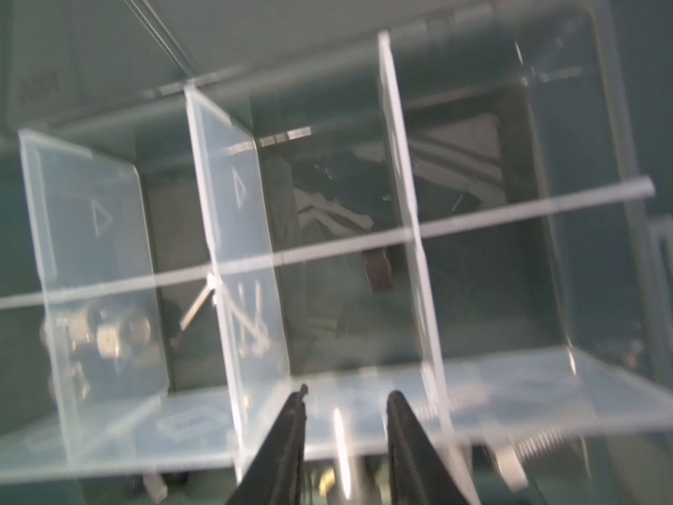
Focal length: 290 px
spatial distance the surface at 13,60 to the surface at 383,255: 0.257m
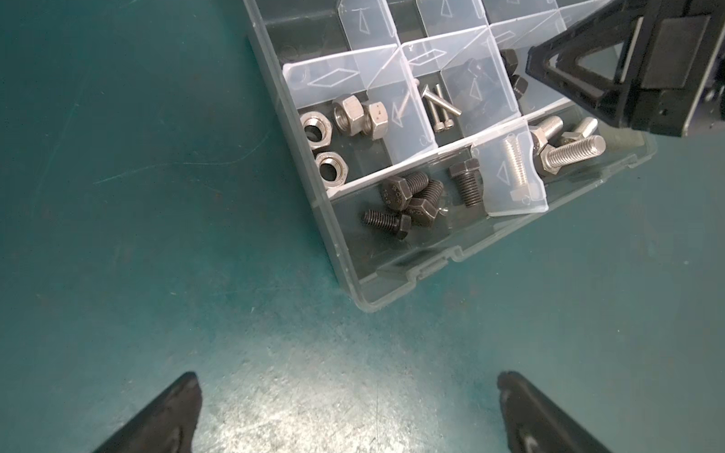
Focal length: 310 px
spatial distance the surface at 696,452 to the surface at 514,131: 0.366m
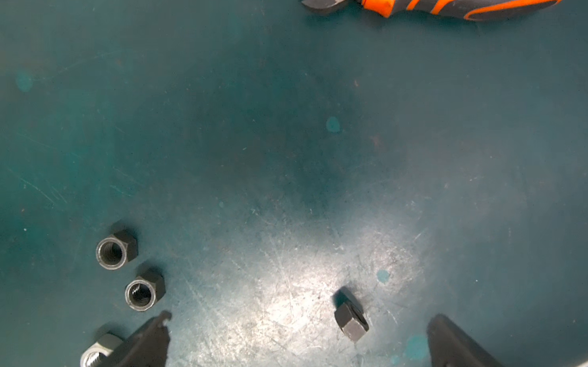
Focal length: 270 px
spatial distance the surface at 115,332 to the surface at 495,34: 0.322m
